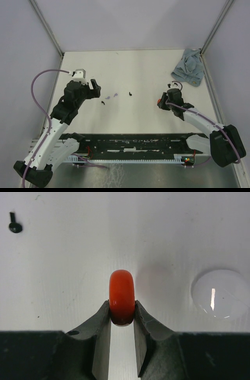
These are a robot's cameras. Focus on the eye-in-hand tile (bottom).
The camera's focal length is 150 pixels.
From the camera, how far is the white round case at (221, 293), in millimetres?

139 millimetres

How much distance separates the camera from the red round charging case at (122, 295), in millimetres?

113 millimetres

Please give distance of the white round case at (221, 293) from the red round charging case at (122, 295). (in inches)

3.7 inches

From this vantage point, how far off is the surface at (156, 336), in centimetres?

6.7 centimetres

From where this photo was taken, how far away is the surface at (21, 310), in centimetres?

26.1 centimetres

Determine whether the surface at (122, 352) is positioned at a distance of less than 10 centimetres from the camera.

no

